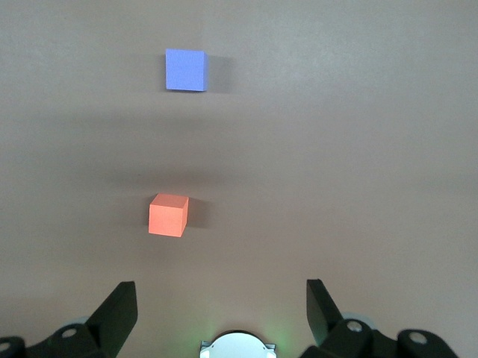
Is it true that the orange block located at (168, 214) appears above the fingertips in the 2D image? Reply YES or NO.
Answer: YES.
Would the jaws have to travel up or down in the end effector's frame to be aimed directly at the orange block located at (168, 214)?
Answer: Down.
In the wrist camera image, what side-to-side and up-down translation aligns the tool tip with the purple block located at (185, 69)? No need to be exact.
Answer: Left by 7 cm, up by 20 cm.
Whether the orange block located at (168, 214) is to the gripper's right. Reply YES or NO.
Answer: NO.
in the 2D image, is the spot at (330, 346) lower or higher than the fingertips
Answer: Lower.
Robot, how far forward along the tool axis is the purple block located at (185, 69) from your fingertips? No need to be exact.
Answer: ~31 cm.
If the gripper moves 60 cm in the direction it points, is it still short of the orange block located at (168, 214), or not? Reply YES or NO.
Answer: NO.
